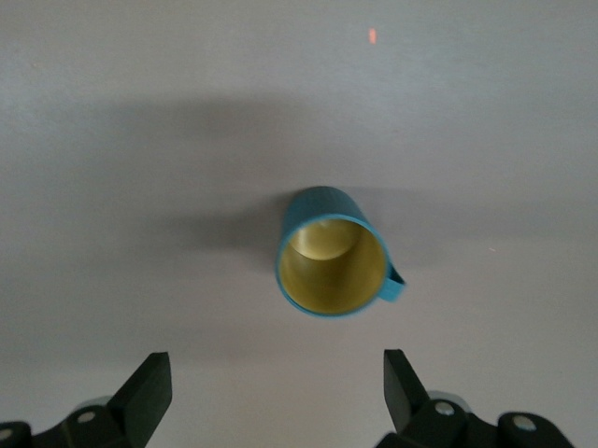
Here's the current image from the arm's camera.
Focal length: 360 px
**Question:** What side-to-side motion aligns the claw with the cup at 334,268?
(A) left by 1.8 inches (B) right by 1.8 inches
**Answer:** (B) right by 1.8 inches

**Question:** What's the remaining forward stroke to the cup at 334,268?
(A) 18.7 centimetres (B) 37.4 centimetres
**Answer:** (A) 18.7 centimetres

